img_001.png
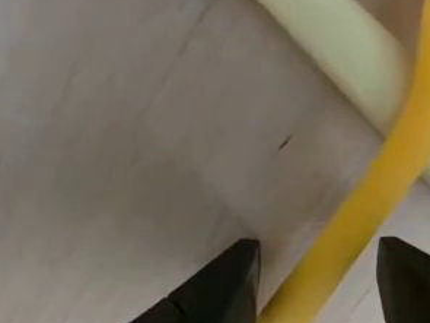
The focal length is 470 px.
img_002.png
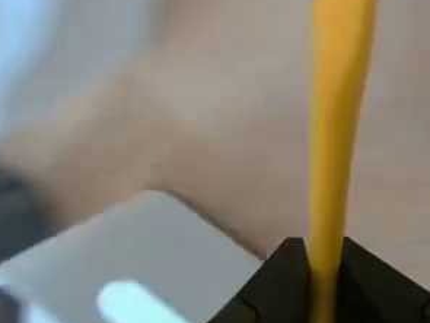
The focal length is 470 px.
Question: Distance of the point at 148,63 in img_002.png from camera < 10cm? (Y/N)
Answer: N.

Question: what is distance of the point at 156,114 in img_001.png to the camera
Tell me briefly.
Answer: I'd say 9cm.

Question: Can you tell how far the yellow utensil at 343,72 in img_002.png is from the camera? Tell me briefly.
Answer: Depth: 7cm.

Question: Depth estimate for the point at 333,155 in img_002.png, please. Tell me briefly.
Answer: Depth: 8cm.

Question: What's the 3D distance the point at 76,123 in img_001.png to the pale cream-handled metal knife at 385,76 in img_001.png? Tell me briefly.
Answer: That's roughly 6cm.

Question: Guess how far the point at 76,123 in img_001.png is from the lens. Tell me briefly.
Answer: Close to 9cm.

